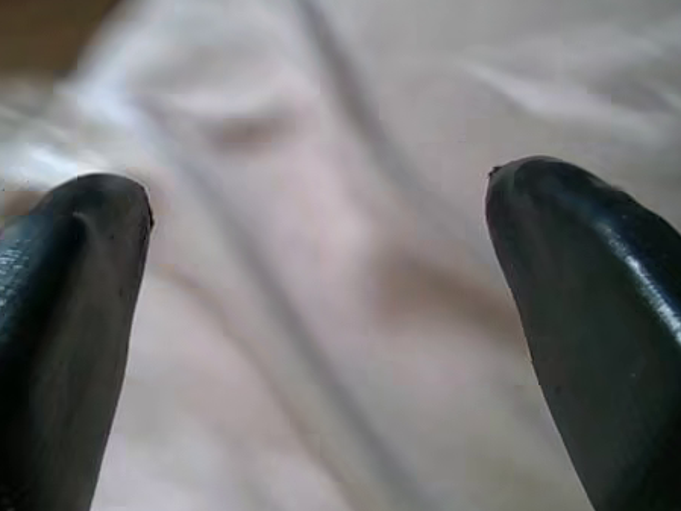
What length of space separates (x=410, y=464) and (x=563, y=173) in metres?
0.126

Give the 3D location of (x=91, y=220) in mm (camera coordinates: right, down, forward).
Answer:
(-30, -4, 73)

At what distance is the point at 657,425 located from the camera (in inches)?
2.45

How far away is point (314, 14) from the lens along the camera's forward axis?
1.025 feet

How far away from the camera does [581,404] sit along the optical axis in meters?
0.075

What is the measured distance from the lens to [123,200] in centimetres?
8.5

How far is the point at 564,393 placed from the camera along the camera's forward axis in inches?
3.14

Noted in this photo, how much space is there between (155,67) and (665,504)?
0.995 ft

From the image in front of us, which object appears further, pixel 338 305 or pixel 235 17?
pixel 235 17

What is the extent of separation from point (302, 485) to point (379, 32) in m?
0.213

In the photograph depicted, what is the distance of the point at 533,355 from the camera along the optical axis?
0.295 feet

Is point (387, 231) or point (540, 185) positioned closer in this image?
point (540, 185)

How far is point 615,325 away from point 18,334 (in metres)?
0.061

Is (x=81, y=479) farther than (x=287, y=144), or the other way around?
(x=287, y=144)

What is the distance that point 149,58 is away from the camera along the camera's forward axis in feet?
1.032

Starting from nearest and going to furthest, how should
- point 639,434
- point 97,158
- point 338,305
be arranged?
point 639,434 → point 338,305 → point 97,158

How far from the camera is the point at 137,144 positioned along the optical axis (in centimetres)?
26.8

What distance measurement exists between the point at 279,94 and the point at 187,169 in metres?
0.059

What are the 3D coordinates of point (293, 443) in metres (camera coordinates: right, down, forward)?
(-0.016, 0.062, 0.199)

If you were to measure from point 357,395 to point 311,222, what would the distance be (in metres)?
0.073

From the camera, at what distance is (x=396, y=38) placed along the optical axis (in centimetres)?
29.2

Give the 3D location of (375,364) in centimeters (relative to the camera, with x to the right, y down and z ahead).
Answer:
(1.1, 3.7, 20.4)

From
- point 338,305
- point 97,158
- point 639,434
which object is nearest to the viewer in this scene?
point 639,434
